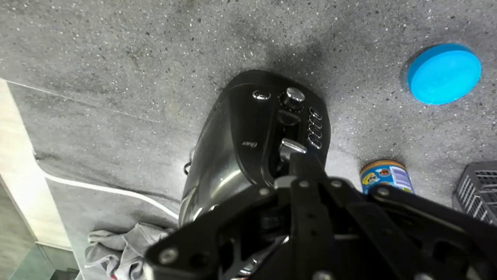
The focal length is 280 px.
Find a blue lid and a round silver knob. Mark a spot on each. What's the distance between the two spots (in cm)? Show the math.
Blue lid: at (444, 73), depth ≈ 33.4 cm
Round silver knob: at (294, 97), depth ≈ 31.8 cm
Gap in the image plane ≈ 18.1 cm
Depth gap = 33.4 − 31.8 = 1.6 cm
Total distance = √(gap in the image plane² + depth gap²) = √(18.1² + 1.6²) = 18.2 cm
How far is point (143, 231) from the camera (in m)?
0.69
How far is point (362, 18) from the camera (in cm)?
32.3
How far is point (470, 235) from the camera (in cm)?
9.4
